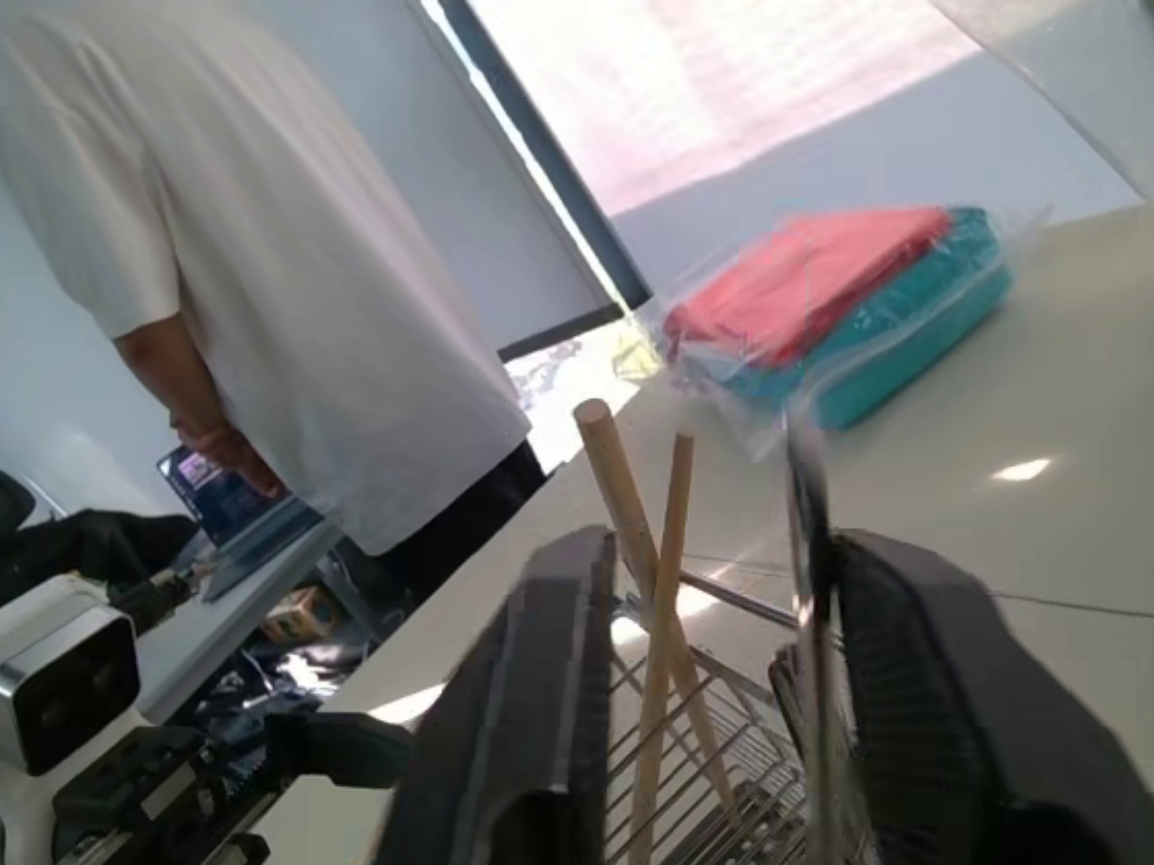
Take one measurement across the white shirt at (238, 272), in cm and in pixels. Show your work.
True size: about 39.6 cm
Edges: (124, 359), (380, 167)
Size in the image = sqrt((380 - 124)^2 + (359 - 167)^2) = 320 px
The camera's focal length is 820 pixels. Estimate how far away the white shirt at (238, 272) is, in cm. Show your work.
Distance = focal length * true size / size in the image = 820 * 39.6 / 320 = 101.5 cm
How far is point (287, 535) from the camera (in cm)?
142.7
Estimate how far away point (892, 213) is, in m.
0.636
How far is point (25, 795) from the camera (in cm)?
24.5
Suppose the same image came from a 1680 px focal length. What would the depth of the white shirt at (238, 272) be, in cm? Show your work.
Distance = focal length * true size / size in the image = 1680 * 39.6 / 320 = 207.9 cm
